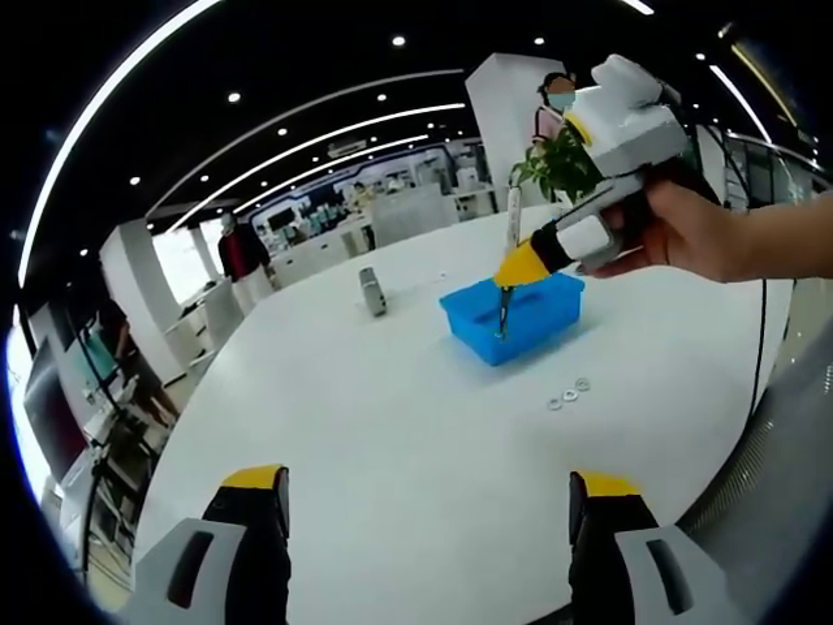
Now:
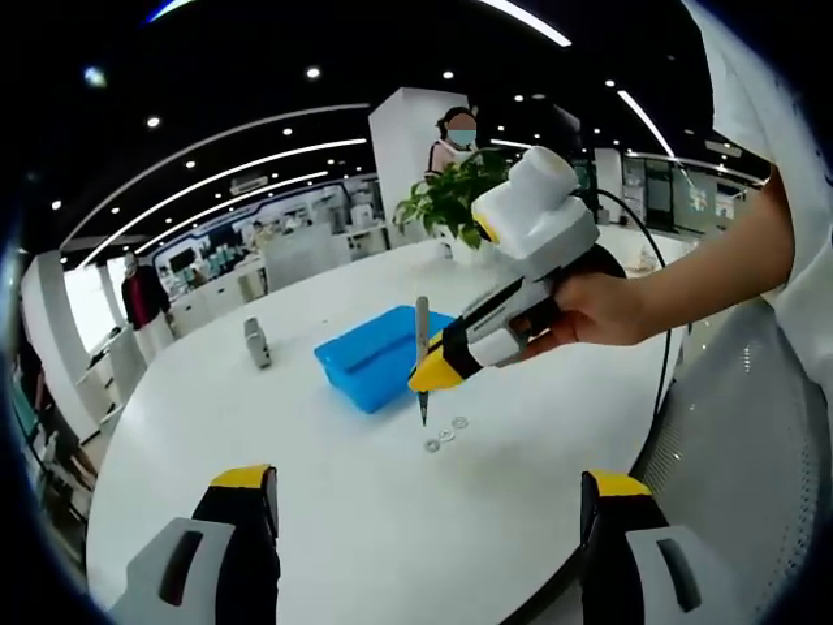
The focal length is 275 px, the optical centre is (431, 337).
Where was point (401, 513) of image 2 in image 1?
[518, 468]
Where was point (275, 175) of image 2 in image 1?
[374, 138]
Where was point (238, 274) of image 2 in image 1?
[342, 231]
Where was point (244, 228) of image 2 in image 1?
[345, 189]
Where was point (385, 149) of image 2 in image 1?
[486, 113]
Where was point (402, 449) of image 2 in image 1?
[525, 404]
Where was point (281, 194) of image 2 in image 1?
[382, 157]
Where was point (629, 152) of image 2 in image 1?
[729, 133]
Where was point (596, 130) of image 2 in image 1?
[696, 105]
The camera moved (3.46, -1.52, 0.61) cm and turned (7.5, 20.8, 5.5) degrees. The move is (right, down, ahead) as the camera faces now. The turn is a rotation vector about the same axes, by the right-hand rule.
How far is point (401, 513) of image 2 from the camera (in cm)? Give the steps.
In image 1: (518, 468)
Lens distortion: too large to triangulate
Estimated depth ≈ 19.3 cm
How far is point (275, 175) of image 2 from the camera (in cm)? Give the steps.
In image 1: (374, 138)
Lens distortion: too large to triangulate
Estimated depth ≈ 395.5 cm
